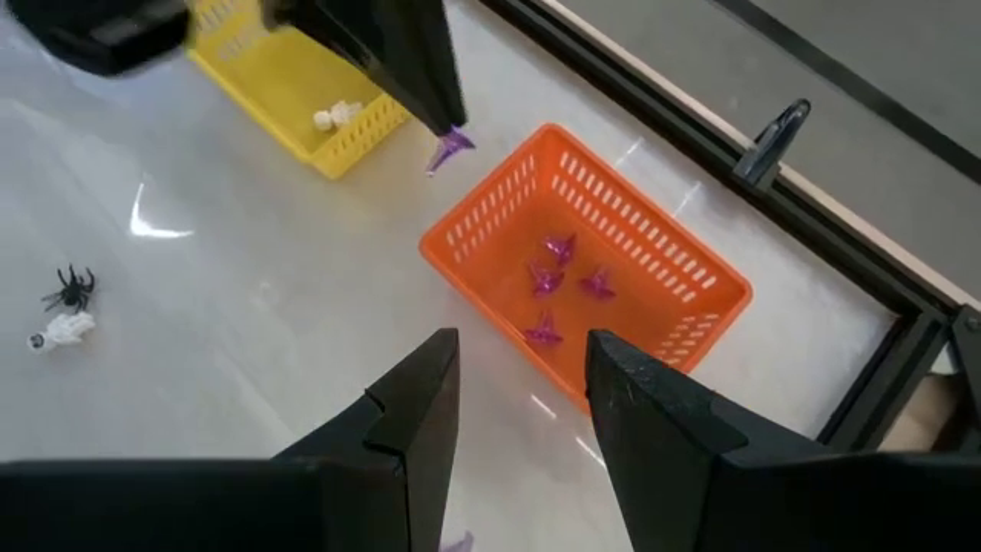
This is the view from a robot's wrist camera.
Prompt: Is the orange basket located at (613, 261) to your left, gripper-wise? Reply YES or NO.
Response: NO

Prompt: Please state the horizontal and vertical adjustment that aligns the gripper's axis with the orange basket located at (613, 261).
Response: 7.1 cm right, 5.1 cm down

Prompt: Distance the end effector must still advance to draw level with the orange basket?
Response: 21.4 cm

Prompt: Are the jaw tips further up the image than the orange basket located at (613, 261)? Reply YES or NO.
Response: NO

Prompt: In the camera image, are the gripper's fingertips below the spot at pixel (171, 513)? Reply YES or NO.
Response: NO

